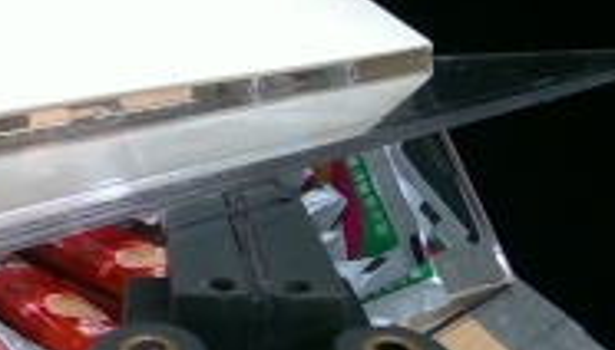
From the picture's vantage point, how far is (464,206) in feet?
0.882

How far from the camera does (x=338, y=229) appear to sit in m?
0.249

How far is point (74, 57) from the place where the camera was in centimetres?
18.5

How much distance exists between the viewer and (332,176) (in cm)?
25.3

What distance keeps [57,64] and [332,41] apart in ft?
0.332

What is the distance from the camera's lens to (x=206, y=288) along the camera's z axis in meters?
0.086

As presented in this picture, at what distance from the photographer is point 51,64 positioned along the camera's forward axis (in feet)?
0.584

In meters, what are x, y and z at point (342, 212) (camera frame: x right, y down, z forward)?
(0.011, 0.013, 0.249)

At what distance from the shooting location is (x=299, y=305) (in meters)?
0.085

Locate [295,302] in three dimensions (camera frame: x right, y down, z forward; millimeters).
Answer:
(-2, 15, 85)

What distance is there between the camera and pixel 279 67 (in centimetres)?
22.3

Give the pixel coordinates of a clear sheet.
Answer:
(540, 80)
